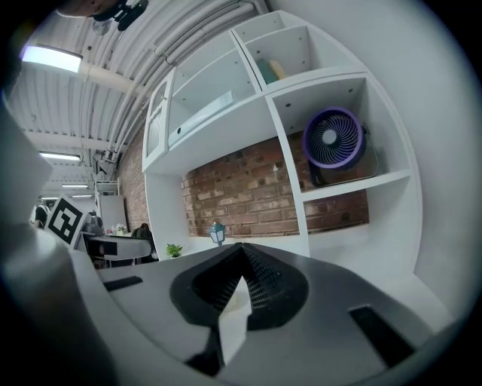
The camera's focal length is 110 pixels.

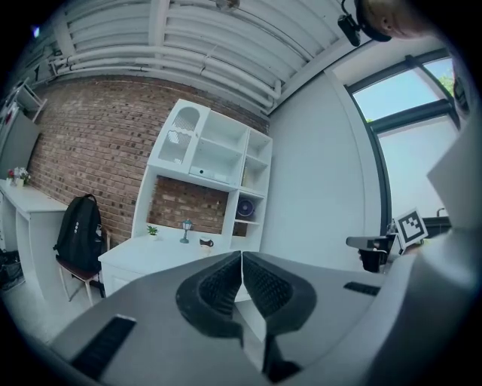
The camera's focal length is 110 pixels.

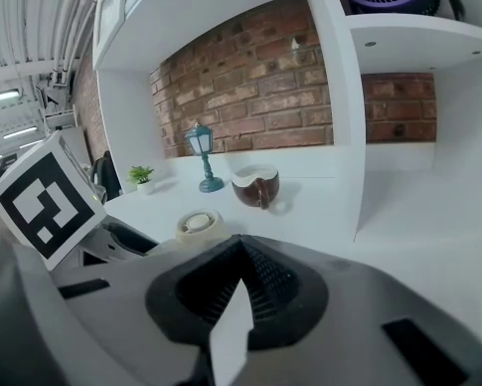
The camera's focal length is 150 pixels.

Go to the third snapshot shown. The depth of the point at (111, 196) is 30.1 inches.
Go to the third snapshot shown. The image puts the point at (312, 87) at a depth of 13.6 inches.
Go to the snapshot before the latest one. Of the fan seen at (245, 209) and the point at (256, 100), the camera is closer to the fan seen at (245, 209).
